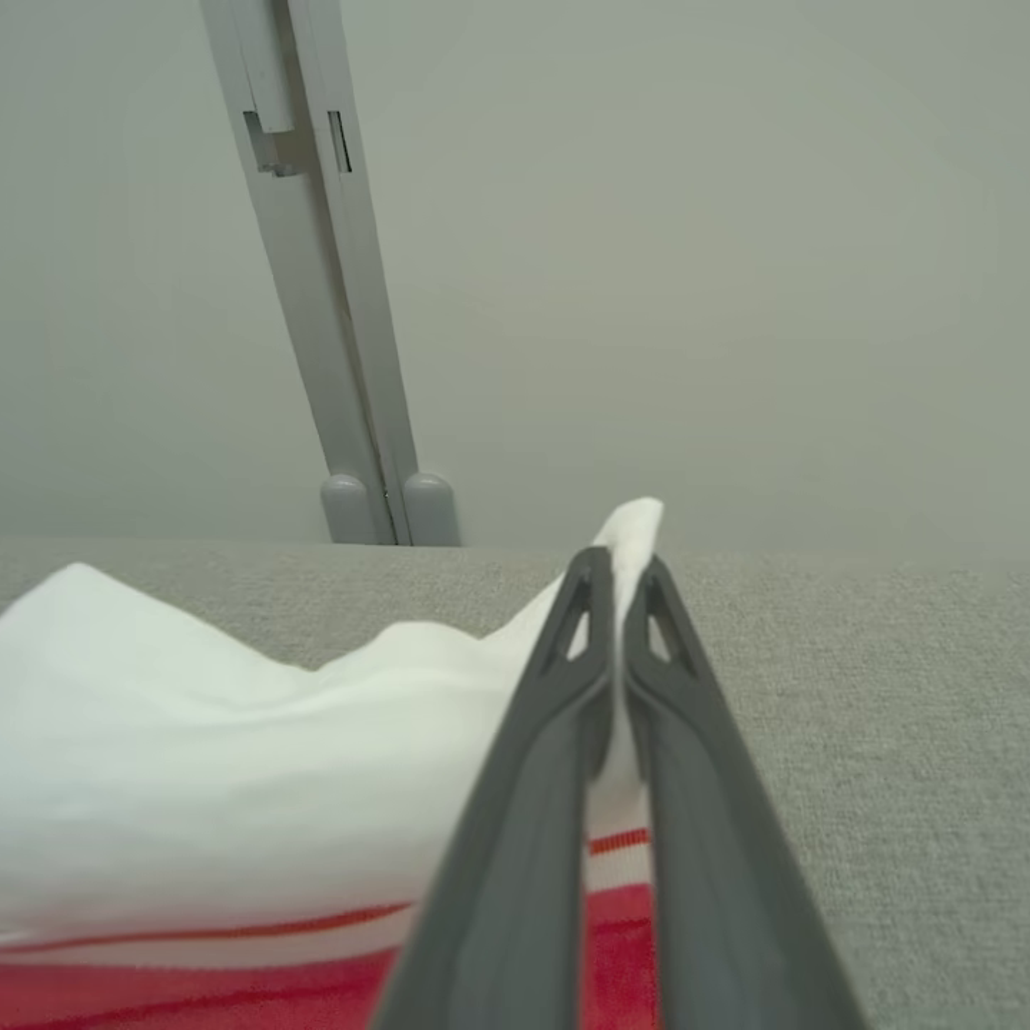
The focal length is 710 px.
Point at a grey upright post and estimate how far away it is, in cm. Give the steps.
Location: (322, 272)
Endpoints: (275, 285), (381, 260)
Size in pixels = sqrt((381 - 275)^2 + (285 - 260)^2) = 109 px
Real size ≈ 7.9 cm
Distance from the camera = focal length * real size / size in pixels = 710 * 7.9 / 109 = 51.5 cm
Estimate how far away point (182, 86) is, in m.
0.427
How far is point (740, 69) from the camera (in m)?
0.418
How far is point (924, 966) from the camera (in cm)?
15.0
